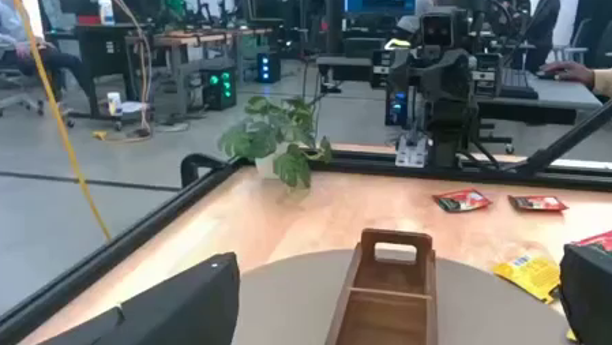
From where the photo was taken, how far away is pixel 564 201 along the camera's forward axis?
0.640 m

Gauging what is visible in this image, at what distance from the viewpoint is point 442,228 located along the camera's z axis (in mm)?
568

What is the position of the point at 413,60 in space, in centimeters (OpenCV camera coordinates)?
(14.8, -15.3, 59.6)

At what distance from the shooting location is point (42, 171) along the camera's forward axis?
130.27 inches

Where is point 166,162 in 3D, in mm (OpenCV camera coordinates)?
(-1031, -69, 3456)

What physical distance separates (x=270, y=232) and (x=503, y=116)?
0.801 metres

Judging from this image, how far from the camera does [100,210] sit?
266.7 centimetres

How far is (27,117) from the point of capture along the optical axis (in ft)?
15.742

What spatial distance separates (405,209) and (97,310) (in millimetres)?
399

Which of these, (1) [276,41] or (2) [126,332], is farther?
(1) [276,41]

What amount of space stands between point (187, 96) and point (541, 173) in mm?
4358

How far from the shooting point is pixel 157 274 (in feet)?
1.606

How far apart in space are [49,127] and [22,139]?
1.329 feet

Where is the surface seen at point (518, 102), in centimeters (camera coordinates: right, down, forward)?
(54.4, -17.8, 107.9)

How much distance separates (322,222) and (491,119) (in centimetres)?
73.2

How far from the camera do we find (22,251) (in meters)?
2.240

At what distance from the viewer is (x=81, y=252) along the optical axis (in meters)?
2.209

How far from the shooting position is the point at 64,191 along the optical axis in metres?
2.952

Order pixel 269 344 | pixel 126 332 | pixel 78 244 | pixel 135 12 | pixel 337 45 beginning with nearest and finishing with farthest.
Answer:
pixel 126 332 < pixel 269 344 < pixel 337 45 < pixel 78 244 < pixel 135 12

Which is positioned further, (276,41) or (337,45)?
(276,41)

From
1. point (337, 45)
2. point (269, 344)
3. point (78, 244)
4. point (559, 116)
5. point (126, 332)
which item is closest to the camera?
point (126, 332)

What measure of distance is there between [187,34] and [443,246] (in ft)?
14.902

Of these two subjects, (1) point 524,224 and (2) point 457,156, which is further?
(2) point 457,156
